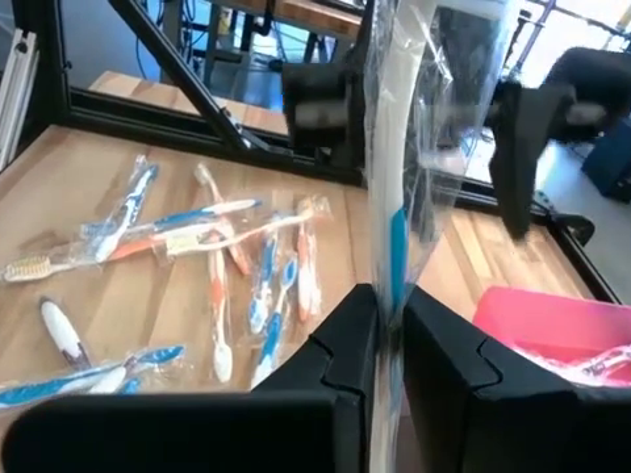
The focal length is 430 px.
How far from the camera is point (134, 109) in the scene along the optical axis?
1.906 feet

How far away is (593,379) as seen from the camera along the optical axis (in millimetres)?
393

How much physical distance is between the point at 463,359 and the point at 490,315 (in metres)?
0.374

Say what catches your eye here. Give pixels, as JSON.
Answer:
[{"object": "wrapped blue toothbrush", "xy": [395, 197]}]

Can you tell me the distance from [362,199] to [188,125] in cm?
25.4

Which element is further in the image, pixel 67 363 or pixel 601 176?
pixel 601 176

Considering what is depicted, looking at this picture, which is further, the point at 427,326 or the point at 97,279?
the point at 97,279

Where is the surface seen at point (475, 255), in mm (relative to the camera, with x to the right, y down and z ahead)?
(214, 25, 555)

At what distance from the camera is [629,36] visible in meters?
2.973

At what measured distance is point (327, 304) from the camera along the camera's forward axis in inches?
16.70

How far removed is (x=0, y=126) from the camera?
0.465 m

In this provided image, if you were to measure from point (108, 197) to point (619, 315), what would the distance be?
56.1cm

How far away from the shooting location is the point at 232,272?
0.420m

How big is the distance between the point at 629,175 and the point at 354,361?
3.485 metres

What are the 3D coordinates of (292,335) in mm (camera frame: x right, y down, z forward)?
(-19, 87, 382)

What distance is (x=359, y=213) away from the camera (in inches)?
22.06

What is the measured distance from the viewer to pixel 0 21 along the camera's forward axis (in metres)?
2.138

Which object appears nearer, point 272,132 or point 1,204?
point 1,204
